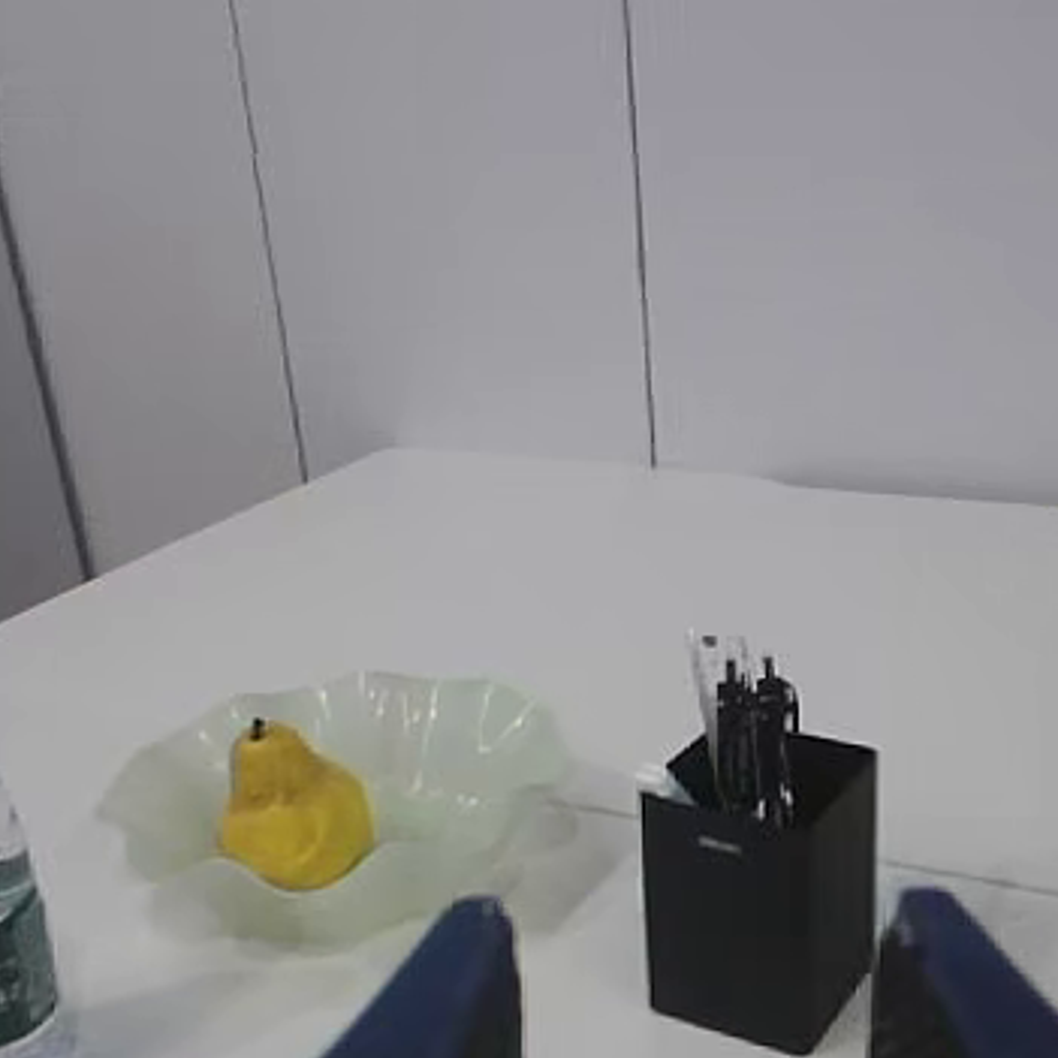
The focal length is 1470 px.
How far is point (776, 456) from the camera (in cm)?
133.4
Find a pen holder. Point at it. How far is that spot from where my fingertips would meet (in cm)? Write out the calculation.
Where the fingertips would meet: pixel (683, 936), depth: about 12.1 cm
Pen holder: pixel (758, 908), depth: about 56.5 cm
Forward = object depth - fingertip depth = 56.5 - 12.1 = 44.4 cm
Right of the fingertips: about 2.4 cm
Down from the fingertips: about 8.3 cm
Total distance = sqrt(forward^2 + right^2 + down^2) = sqrt(44.4^2 + 2.4^2 + 8.3^2) = 45.2 cm
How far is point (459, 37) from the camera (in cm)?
131.5
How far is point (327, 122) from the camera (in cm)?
141.8
